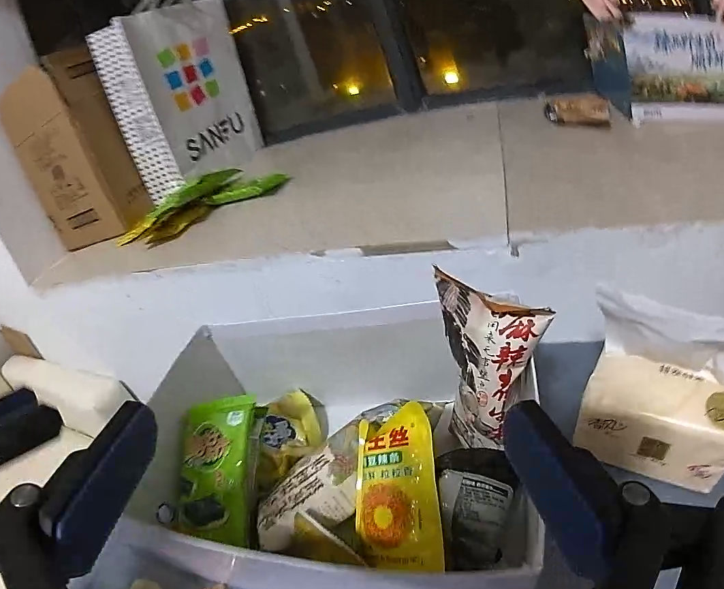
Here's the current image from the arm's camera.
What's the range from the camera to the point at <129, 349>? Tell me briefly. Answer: 0.665 m.
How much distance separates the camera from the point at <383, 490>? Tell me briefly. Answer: The camera is 0.259 m from the point at <383, 490>.
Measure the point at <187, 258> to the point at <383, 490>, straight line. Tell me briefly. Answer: 0.389 m
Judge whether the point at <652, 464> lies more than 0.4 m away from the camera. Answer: no
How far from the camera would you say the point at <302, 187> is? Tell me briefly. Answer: The camera is 0.598 m from the point at <302, 187>.
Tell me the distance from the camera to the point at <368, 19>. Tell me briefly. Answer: Somewhere near 0.725 m.
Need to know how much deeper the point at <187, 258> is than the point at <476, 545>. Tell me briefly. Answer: Around 0.289 m, I think.
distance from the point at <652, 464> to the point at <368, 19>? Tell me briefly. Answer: Estimated: 0.863 m.
